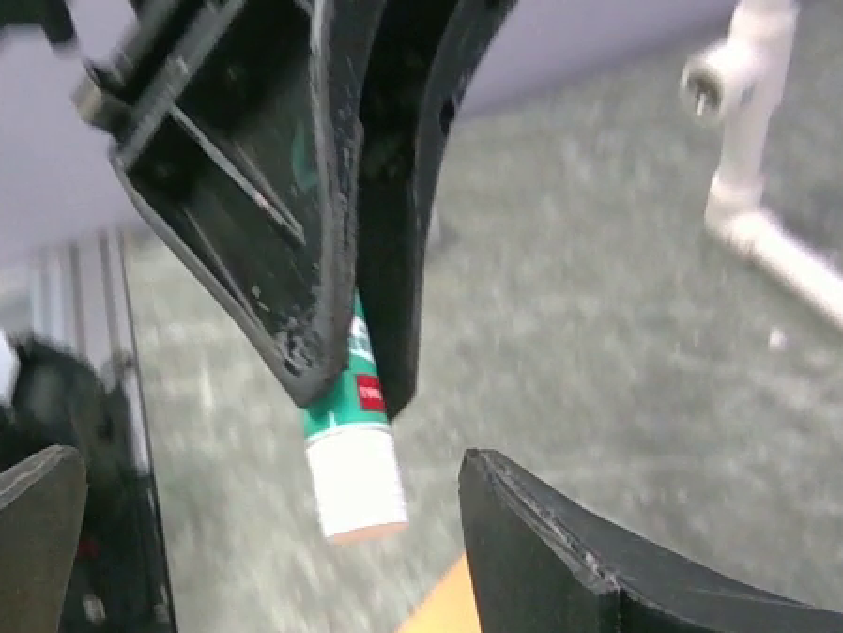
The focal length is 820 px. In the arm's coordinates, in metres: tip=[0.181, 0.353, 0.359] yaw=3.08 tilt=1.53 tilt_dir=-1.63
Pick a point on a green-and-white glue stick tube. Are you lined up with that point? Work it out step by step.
Green-and-white glue stick tube: at (352, 461)
Spot straight below the gripper: (312, 538)
Gap right in the picture ≈ 0.011 m
Gap up in the picture ≈ 0.014 m
Picture right, in the arm's axes = (cos(yaw), sin(yaw)) = (cos(3.08), sin(3.08)) = (-0.998, 0.062)
Picture up, in the arm's axes = (-sin(yaw), cos(yaw)) = (-0.062, -0.998)
Move = gap right × picture right + gap up × picture up = 0.011 × (-0.998, 0.062) + 0.014 × (-0.062, -0.998) = (-0.012, -0.013) m
Target = tip + move = (0.181, 0.353) + (-0.012, -0.013) = (0.169, 0.340) m
Length of the move = √((-0.012)² + (-0.013)²) = 0.018 m
Lined up (within 0.02 m)? 0.018 < 0.02, so yes
